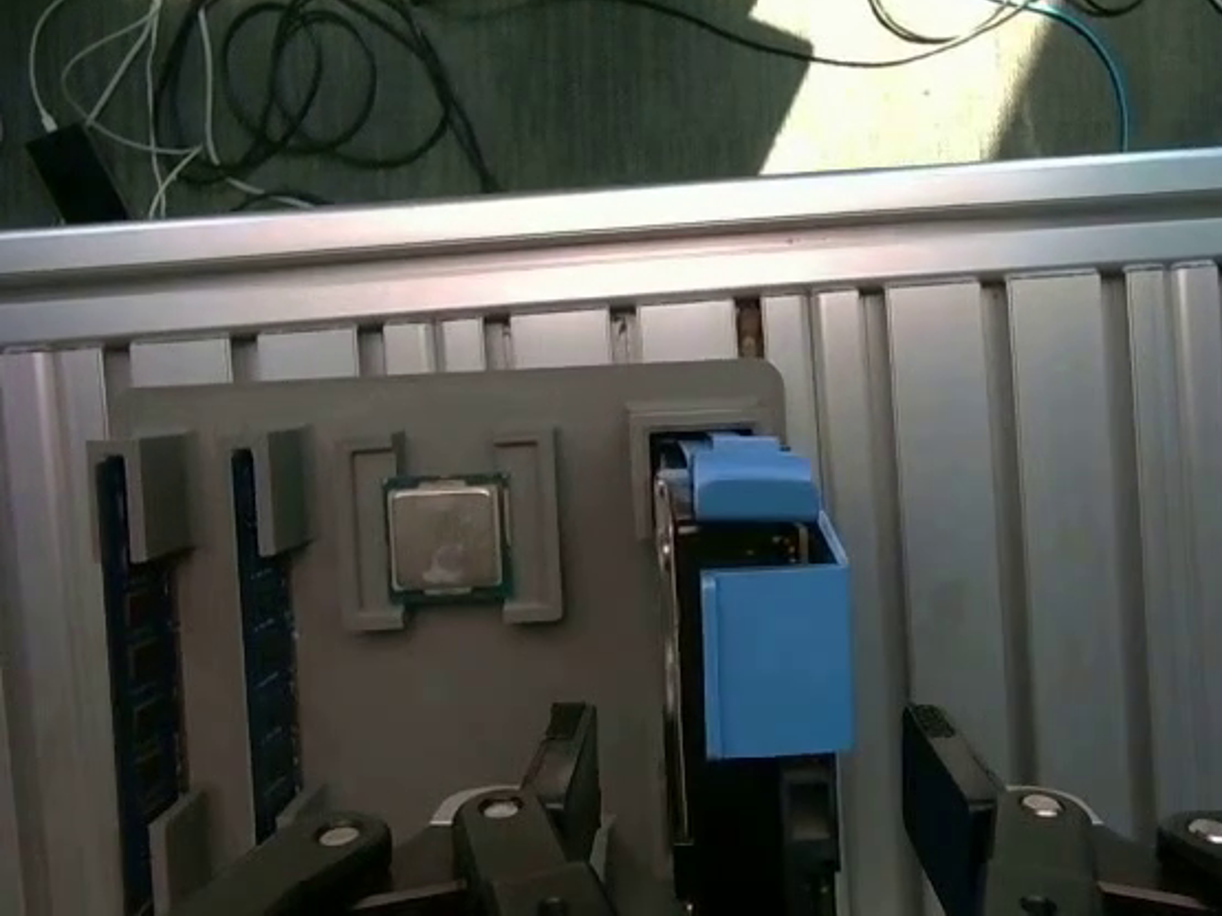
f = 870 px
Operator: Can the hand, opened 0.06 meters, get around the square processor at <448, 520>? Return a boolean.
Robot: true
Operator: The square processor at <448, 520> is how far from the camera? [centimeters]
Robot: 25.5 centimeters
